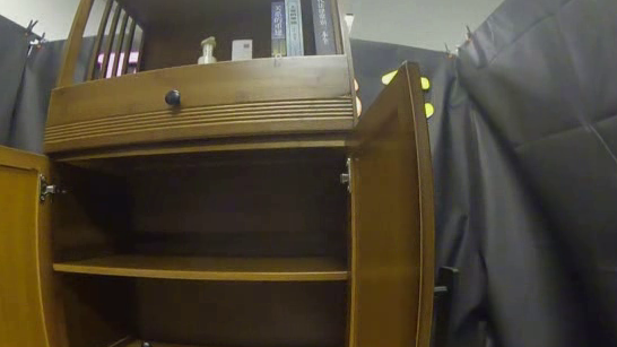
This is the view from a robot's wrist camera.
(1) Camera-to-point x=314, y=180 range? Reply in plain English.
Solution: It's about 888 mm away.
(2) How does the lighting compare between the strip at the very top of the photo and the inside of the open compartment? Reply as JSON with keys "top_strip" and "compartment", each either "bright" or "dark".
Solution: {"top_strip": "bright", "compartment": "dark"}
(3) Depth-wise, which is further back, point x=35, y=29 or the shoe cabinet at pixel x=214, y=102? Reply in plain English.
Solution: Point x=35, y=29, it's more distant.
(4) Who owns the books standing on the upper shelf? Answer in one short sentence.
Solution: The photo doesn't show who owns them, so I can't tell.
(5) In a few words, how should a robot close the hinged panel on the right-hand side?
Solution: Push it gently on its hinges
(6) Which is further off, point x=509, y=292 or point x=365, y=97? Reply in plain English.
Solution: The farther one is point x=365, y=97.
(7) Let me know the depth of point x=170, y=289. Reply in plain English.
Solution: I'd estimate 879 mm.
